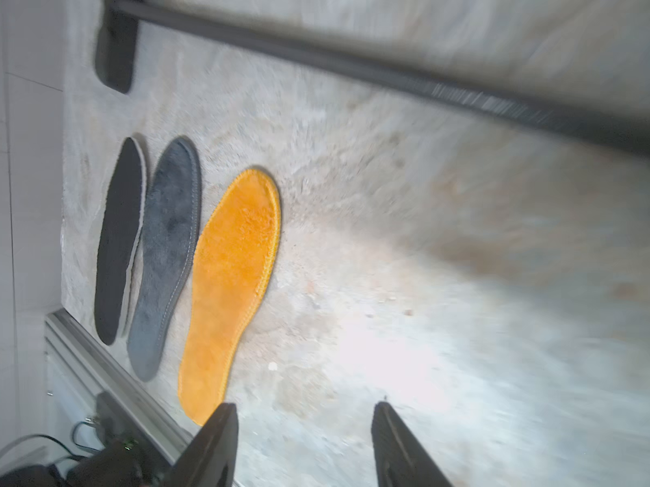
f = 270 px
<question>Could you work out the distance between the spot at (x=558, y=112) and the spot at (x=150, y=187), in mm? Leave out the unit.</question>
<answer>321</answer>
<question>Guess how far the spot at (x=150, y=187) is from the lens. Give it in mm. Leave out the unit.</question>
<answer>275</answer>
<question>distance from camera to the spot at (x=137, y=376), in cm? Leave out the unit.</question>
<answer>31.6</answer>
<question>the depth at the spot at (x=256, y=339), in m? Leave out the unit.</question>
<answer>0.230</answer>
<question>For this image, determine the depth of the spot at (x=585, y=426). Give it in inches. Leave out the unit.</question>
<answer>5.3</answer>
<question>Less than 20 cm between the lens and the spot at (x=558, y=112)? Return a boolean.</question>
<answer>true</answer>
